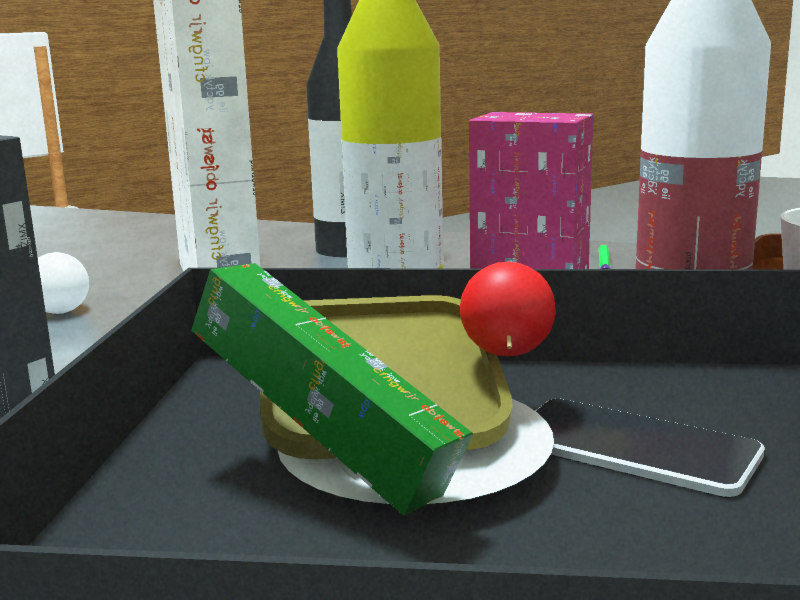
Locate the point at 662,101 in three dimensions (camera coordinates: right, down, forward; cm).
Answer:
(19.1, -14.4, 69.1)

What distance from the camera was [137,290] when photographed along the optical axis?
3.138ft

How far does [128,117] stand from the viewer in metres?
3.206

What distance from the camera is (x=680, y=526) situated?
49.6 cm

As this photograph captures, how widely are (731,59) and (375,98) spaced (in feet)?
0.924

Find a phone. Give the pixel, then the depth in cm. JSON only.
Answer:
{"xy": [652, 448], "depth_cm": 56.4}

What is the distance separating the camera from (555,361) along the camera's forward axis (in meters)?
0.727

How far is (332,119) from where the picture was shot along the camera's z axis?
101.4cm

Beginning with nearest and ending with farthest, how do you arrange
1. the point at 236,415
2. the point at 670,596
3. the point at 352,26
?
1. the point at 670,596
2. the point at 236,415
3. the point at 352,26

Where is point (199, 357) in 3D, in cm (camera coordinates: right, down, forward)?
(-16.0, 4.6, 75.8)

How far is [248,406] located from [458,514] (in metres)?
0.206

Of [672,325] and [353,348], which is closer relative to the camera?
[353,348]

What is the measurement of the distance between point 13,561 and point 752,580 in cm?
26.9

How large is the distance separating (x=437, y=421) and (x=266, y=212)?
3.178m

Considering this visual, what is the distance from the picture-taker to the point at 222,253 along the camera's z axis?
859 millimetres

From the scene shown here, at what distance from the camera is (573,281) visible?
0.707 metres

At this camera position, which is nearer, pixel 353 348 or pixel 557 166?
pixel 353 348

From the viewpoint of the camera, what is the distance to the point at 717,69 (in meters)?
0.664
